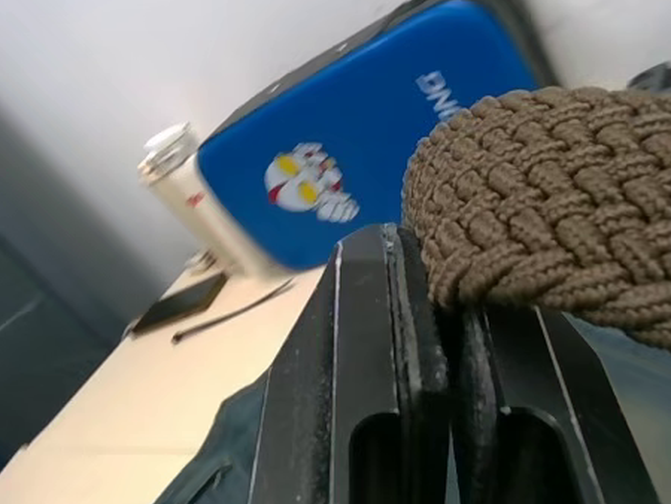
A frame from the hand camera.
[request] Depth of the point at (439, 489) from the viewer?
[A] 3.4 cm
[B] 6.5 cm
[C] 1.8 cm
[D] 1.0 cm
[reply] [B]
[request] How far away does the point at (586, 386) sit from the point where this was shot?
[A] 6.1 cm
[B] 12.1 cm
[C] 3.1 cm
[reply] [A]
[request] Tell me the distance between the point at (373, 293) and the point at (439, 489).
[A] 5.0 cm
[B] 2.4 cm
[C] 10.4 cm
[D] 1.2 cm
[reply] [B]
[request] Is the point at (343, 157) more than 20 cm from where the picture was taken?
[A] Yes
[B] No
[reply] [A]
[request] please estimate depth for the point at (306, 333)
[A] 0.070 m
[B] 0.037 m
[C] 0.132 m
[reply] [A]
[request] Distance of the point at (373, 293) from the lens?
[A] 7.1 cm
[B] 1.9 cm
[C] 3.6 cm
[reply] [A]
